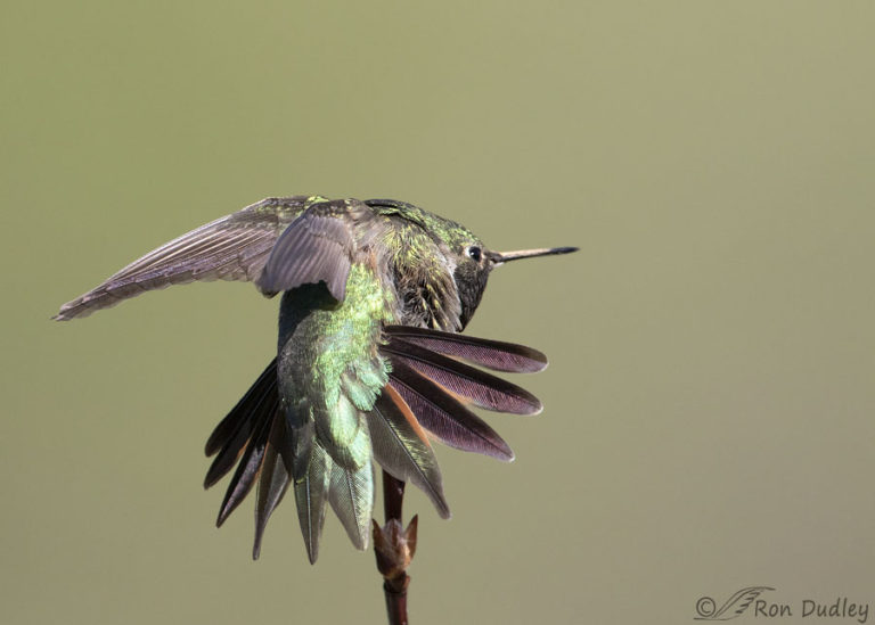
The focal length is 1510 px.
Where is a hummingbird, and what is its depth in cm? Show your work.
Position in the image: (345, 351)
Edge pixels: (172, 241), (509, 455)
Apparent span = √((509 − 172)² + (455 − 241)²) = 399 px
Real span ≈ 7.6 cm
Distance from the camera = focal length × real span ÷ apparent span = 1510 × 7.6 ÷ 399 = 28.8 cm
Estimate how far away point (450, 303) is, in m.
0.313
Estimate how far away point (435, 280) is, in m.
0.308
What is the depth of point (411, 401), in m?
0.280
